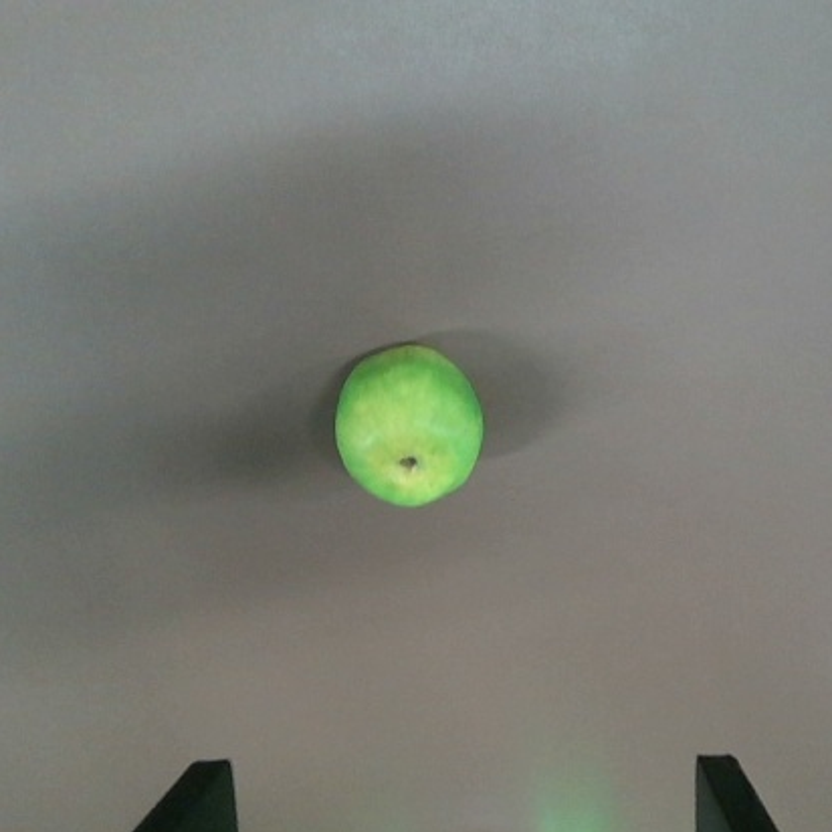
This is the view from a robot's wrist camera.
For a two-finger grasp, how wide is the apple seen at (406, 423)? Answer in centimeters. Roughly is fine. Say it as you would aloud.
Eight centimetres

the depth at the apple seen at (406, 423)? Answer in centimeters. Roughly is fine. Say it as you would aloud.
Thirty-eight centimetres

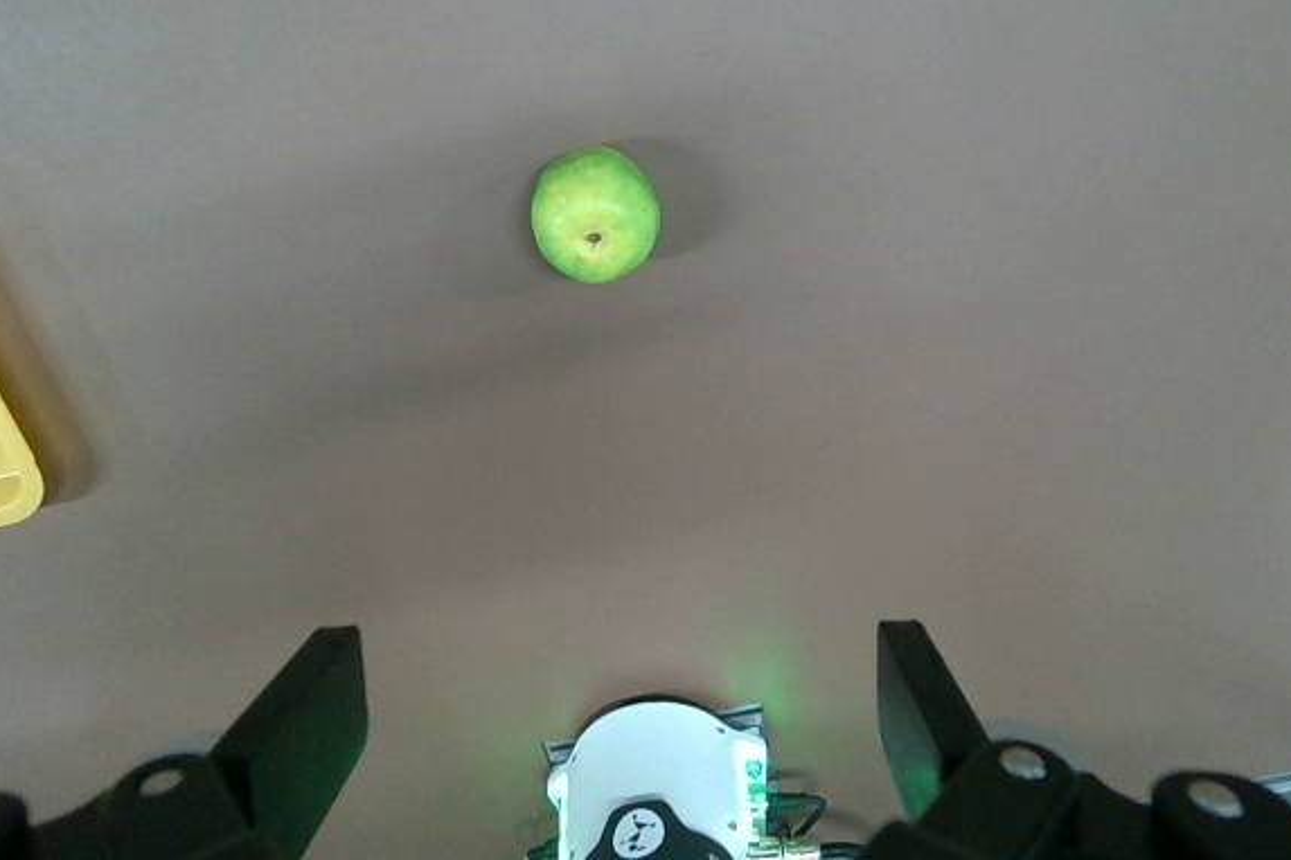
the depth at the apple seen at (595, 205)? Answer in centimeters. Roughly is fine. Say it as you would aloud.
Fifty centimetres

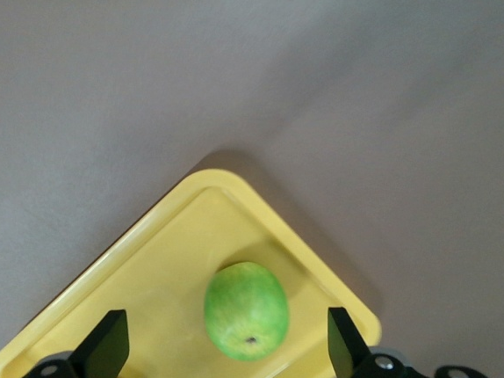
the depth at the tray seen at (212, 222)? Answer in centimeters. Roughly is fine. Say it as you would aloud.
Thirty-two centimetres

